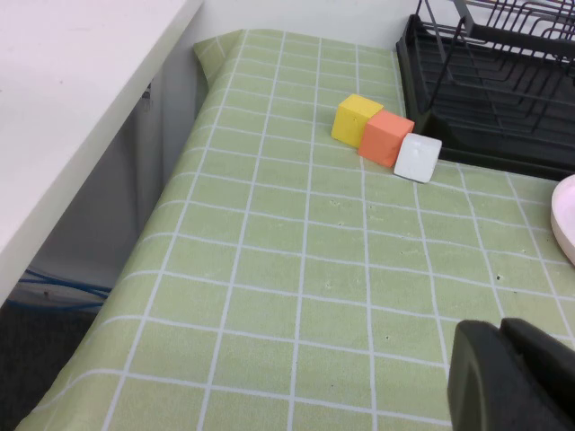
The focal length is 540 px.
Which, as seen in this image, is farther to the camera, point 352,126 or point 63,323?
point 63,323

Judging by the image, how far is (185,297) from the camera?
35.8cm

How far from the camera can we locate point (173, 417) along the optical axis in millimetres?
295

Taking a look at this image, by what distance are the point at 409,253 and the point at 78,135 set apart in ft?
0.927

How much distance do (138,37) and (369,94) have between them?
264 mm

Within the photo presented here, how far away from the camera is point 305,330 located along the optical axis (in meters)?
0.352

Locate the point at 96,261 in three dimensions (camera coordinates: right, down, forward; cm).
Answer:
(-32.6, 6.7, 94.7)

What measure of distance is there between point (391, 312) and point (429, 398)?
6.5cm

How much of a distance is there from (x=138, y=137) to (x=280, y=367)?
0.516 m

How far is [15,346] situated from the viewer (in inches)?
42.43

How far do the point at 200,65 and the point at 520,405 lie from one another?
746mm

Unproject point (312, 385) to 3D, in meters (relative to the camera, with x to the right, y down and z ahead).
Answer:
(0.016, 0.096, 0.322)

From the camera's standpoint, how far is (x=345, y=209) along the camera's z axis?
0.455 meters

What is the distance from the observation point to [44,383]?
1.027 metres

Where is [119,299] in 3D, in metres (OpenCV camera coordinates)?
(-0.108, 0.050, 0.357)

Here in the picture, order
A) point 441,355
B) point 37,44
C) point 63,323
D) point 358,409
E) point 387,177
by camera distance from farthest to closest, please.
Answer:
point 63,323 → point 37,44 → point 387,177 → point 441,355 → point 358,409

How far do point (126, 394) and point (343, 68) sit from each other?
1.618ft

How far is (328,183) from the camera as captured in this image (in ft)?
1.575

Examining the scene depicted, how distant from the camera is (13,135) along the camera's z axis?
1.428 ft

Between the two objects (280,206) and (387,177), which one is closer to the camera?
(280,206)

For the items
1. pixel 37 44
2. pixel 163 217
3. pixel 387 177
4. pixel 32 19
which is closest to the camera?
pixel 163 217

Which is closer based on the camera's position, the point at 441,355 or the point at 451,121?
the point at 441,355

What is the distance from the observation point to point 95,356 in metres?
0.320
